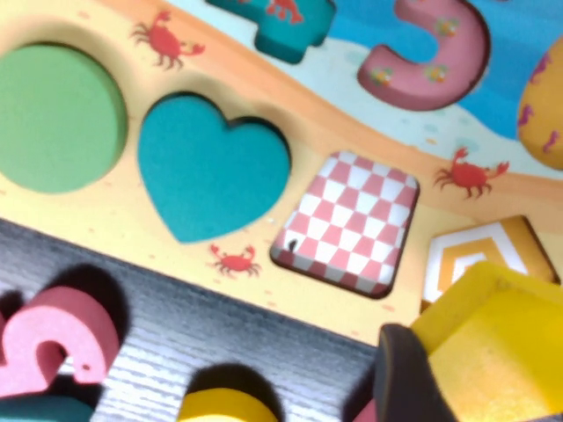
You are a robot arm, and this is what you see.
Input: Please work out how wide the pink checkered cut-out is.
Output: 3.0 cm
Input: How far from the camera would you say the pink checkered cut-out is?
Output: 14.0 cm
